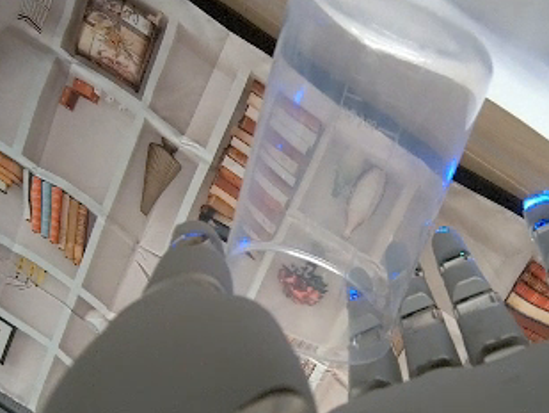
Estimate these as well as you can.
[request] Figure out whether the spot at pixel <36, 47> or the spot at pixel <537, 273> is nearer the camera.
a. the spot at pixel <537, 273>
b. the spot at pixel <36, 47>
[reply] a
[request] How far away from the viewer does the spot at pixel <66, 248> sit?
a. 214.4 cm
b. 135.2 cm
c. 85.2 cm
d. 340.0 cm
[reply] c
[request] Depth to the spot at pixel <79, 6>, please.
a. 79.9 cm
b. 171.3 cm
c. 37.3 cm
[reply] a
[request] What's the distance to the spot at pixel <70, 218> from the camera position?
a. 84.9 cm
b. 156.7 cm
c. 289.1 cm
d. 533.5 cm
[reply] a
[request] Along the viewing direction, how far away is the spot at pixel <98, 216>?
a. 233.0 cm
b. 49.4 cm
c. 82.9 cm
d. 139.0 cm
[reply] c
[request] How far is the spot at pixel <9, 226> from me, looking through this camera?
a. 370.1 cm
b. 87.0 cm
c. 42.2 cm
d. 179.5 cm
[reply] b
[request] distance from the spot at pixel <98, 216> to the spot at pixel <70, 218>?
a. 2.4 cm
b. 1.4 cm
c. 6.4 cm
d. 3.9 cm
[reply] c
